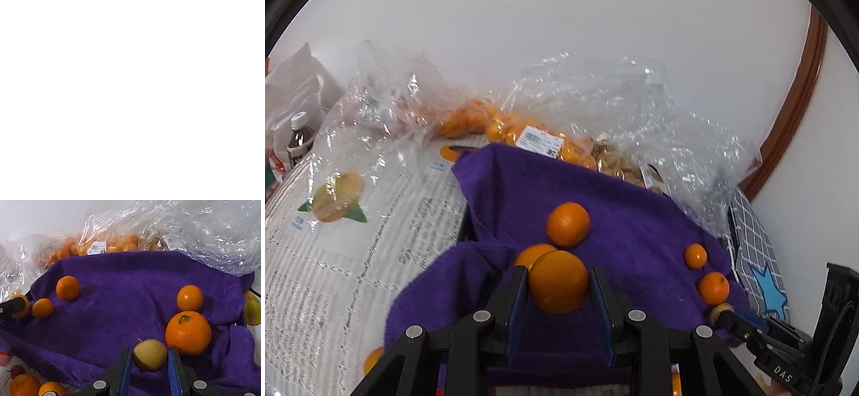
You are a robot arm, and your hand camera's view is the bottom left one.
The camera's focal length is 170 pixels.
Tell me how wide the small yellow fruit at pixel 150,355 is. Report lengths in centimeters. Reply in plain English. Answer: To fit around the small yellow fruit at pixel 150,355, the fingers should spread 2.4cm.
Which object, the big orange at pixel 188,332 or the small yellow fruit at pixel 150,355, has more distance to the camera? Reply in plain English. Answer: Looking at the big orange at pixel 188,332 and the small yellow fruit at pixel 150,355, the one further back is the big orange.
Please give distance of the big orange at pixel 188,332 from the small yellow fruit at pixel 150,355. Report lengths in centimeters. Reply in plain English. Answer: The small yellow fruit at pixel 150,355 lies at a distance from the big orange at pixel 188,332 of about 4.7cm.
